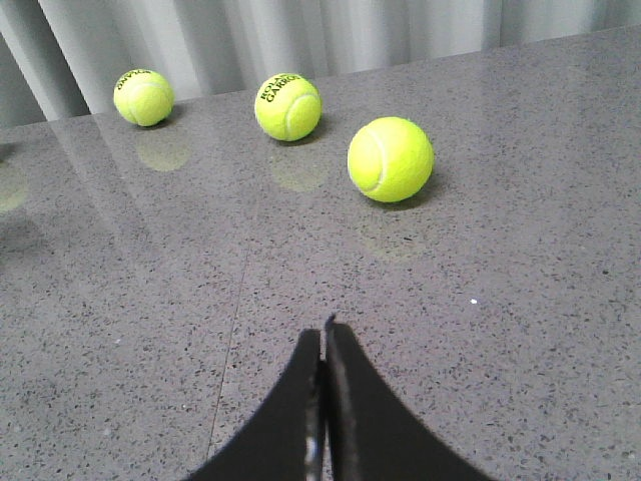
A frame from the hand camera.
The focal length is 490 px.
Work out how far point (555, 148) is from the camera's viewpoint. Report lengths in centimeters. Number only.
42.5
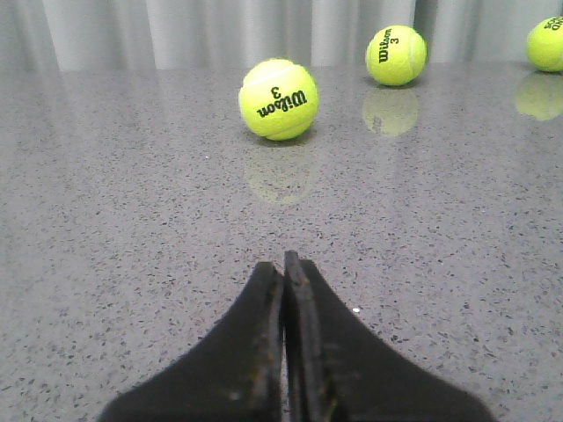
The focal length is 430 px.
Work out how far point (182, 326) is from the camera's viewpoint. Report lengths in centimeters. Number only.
19.3
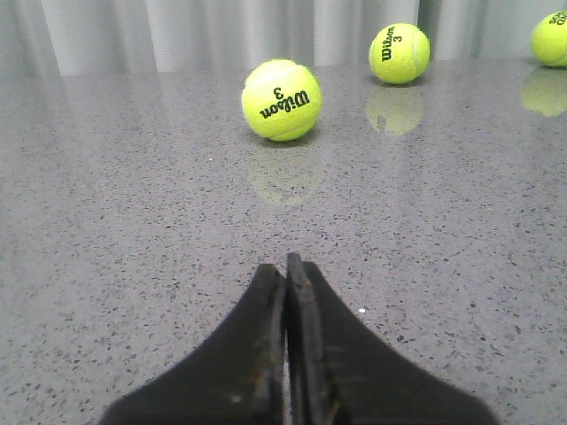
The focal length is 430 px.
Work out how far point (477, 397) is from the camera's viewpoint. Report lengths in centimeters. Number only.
15.8
